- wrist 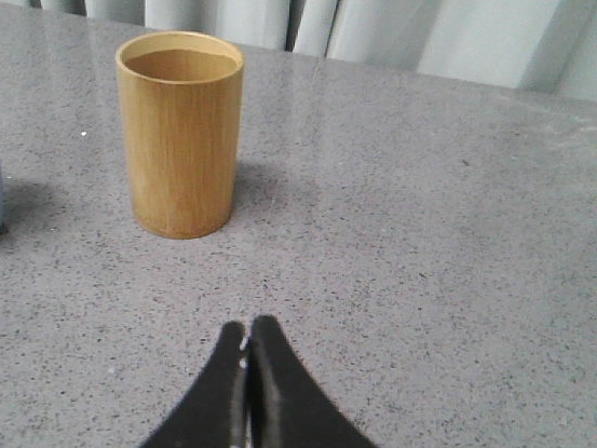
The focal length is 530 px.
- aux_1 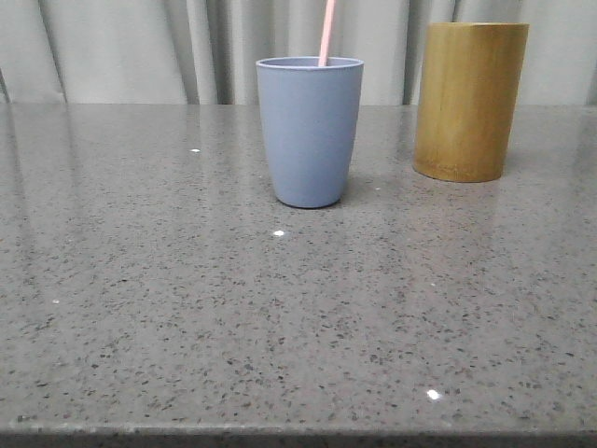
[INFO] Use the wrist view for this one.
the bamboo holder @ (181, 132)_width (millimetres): 76
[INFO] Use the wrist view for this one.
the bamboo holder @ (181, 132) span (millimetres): 147
